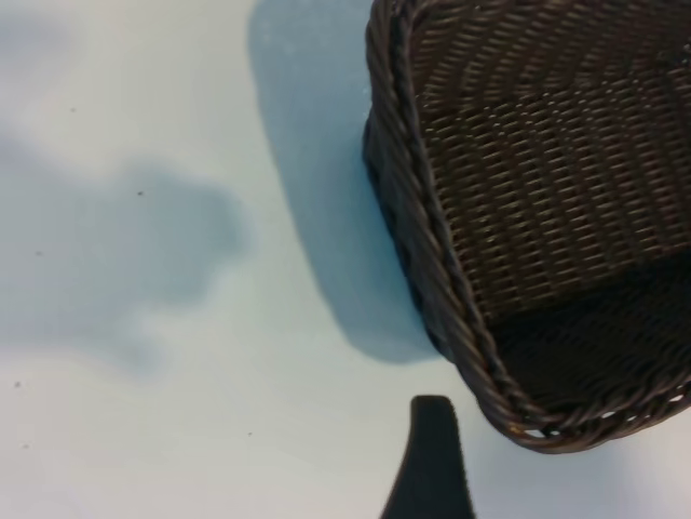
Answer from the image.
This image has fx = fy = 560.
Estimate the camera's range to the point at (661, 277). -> 362 mm
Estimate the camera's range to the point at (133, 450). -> 295 mm
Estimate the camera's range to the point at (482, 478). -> 321 mm
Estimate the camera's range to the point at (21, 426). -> 280 mm
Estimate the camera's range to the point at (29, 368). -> 284 mm
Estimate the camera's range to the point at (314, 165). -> 348 mm
